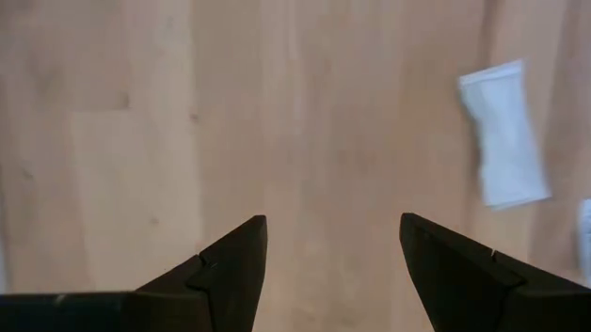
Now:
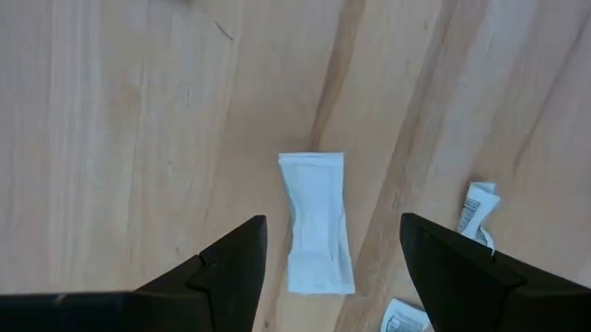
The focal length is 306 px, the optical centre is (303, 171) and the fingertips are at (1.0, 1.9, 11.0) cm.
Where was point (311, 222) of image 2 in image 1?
[499, 132]
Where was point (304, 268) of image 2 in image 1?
[498, 178]
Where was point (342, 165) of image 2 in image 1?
[521, 70]
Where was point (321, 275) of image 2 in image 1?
[516, 183]
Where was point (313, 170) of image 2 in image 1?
[496, 82]
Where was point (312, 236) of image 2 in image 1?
[502, 146]
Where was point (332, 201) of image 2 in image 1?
[516, 107]
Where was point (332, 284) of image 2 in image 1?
[528, 190]
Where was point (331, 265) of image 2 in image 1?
[523, 171]
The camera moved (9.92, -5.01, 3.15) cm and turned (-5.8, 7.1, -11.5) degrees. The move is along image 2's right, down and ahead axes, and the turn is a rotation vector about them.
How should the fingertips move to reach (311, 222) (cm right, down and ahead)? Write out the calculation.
In image 1: (499, 132)
Lens distortion: small
With the camera's turn undone = (499, 132) rotated by (5.8, -7.1, 11.5) degrees = (458, 138)
Parallax in x = 458 - 311 = 147 px
Pixels from centre = 458 - 303 = 155 px
Depth = (focal length * move right - pixels from centre * move ahead) / parallax = (306 * 9.92 - 155 * 3.15) / 147 = (3035.52 - 488.25) / 147 = 2547.27 / 147 = 17.3 cm
Right of the camera = (x - centre x) * depth / focal length = (311 - 303) * 17.3 / 306 = 0.5 cm
Down from the camera = (y - centre y) * depth / focal length = (222 - 171) * 17.3 / 306 = 2.9 cm
From the fingertips = (right, down, depth) - fingertips = (0.5, 2.9, 17.3) - (1.0, 1.9, 11.0) = (-0.5, 1.0, 6.3) cm
Between the fingers? no
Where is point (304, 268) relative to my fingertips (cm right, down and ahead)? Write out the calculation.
In image 1: (498, 178)
Lens distortion: small
With the camera's turn undone = (498, 178) rotated by (5.8, -7.1, 11.5) degrees = (446, 180)
Parallax in x = 446 - 304 = 142 px
Pixels from centre = 446 - 303 = 143 px
Depth = (focal length * move right - pixels from centre * move ahead) / parallax = (306 * 9.92 - 143 * 3.15) / 142 = (3035.52 - 450.45) / 142 = 2585.07 / 142 = 18.2 cm
Right of the camera = (x - centre x) * depth / focal length = (304 - 303) * 18.2 / 306 = 0.1 cm
Down from the camera = (y - centre y) * depth / focal length = (268 - 171) * 18.2 / 306 = 5.8 cm
From the fingertips = (right, down, depth) - fingertips = (0.1, 5.8, 18.2) - (1.0, 1.9, 11.0) = (-0.9, 3.9, 7.2) cm
Between the fingers? no
